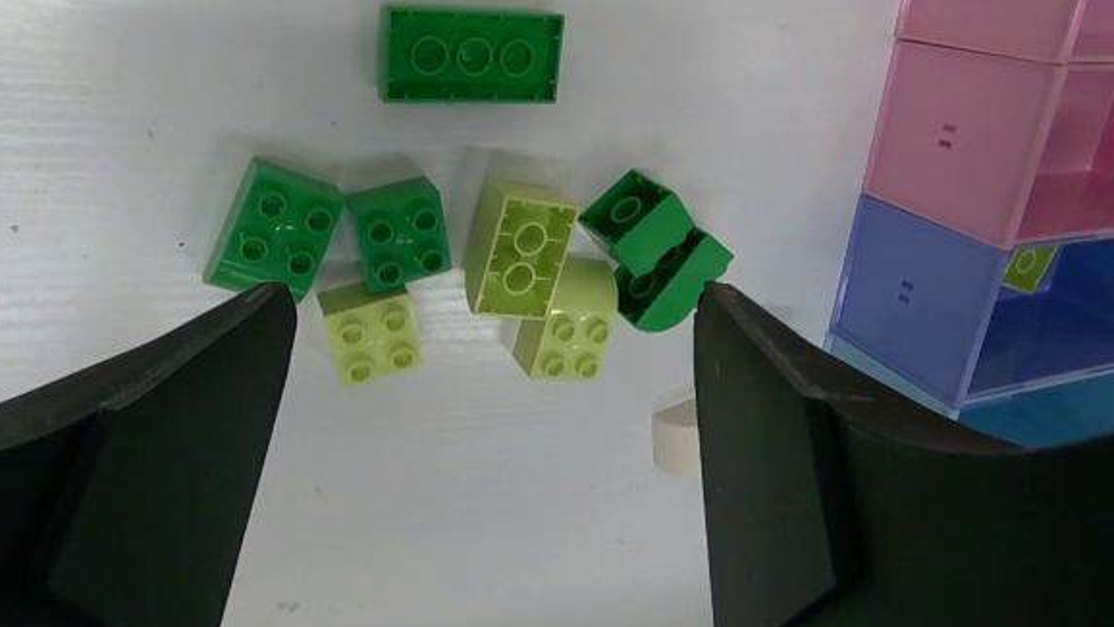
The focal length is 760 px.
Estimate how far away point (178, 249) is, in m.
0.256
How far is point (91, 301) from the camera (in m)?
0.252
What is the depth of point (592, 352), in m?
0.313
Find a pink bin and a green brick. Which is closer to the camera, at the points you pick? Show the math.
Pink bin: pixel (991, 147), depth ≈ 30.2 cm
Green brick: pixel (444, 54), depth ≈ 25.7 cm
Compare the depths: 25.7 < 30.2
Answer: green brick
